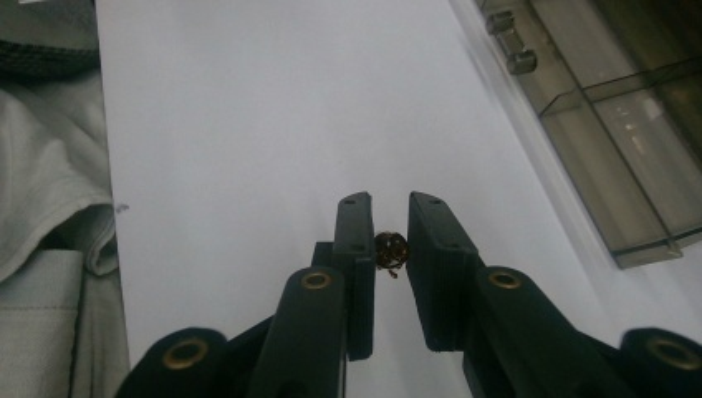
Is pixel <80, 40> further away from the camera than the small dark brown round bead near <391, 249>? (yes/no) Yes.
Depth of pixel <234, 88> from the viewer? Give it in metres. 0.176
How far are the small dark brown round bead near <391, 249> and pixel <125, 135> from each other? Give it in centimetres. 14.1
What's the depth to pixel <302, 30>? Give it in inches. 7.5
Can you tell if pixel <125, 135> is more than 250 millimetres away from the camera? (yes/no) No.
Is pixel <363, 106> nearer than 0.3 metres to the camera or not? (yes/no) Yes.
